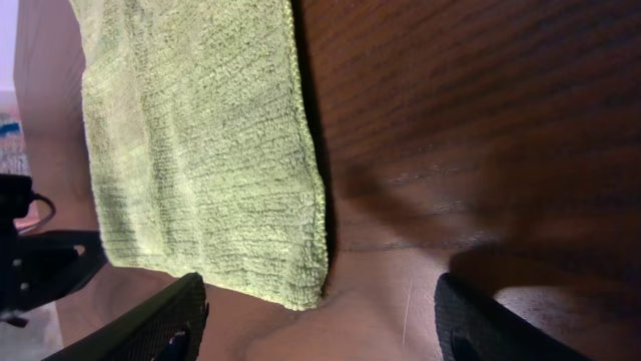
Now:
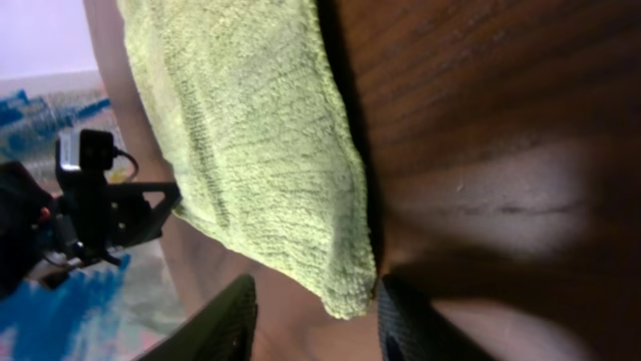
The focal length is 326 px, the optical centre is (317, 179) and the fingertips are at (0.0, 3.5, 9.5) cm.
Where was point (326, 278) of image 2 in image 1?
[287, 277]
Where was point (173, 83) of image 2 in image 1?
[145, 118]
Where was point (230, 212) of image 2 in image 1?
[181, 238]
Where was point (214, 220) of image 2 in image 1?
[161, 249]
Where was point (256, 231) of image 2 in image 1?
[217, 251]
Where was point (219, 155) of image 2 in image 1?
[191, 183]
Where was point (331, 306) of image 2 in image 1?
[290, 298]
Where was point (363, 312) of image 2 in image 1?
[314, 304]
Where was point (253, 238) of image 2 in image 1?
[212, 258]
